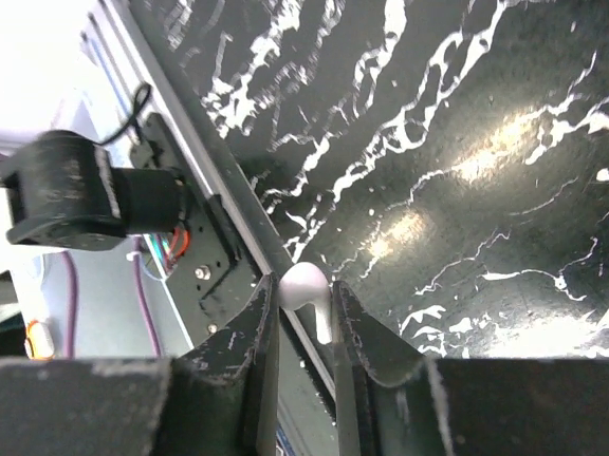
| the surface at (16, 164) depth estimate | 314 mm |
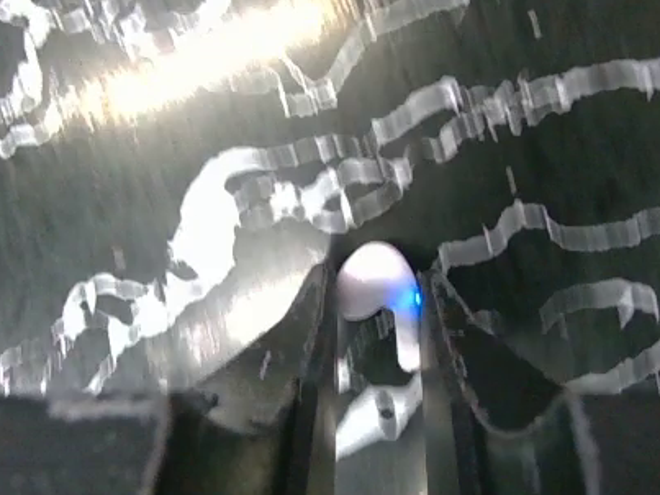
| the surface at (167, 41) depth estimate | 152 mm |
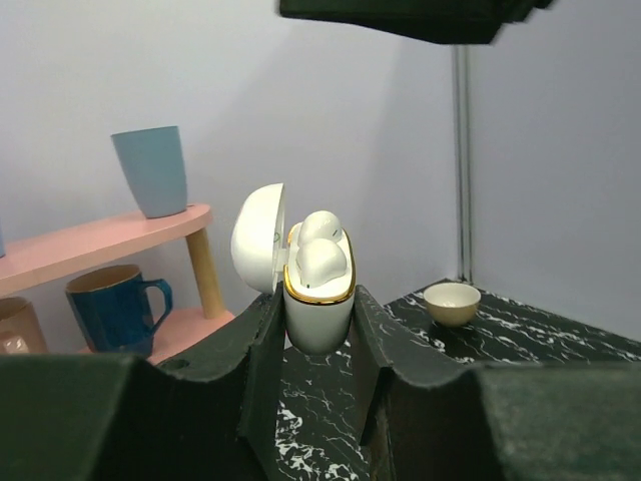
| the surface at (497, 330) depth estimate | 785 mm |
